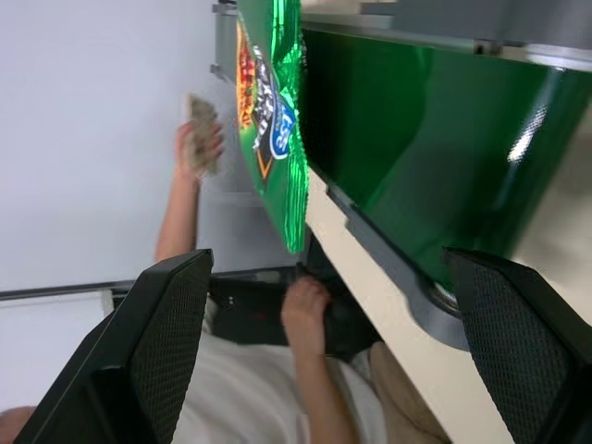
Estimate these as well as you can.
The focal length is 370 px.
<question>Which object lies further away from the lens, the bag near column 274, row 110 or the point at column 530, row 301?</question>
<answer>The bag near column 274, row 110 is the more distant one.</answer>
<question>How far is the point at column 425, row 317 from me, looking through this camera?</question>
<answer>12.2 cm from the camera.</answer>
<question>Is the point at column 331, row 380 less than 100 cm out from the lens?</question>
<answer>yep</answer>
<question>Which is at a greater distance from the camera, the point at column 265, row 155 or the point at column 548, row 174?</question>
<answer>I'd go with the point at column 265, row 155.</answer>
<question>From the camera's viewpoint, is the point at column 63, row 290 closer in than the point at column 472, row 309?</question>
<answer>nope</answer>
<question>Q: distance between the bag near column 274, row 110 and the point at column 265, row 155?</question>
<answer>Straight line: 3.3 cm.</answer>
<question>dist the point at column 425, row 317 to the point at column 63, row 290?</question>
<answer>Straight line: 105.7 cm.</answer>
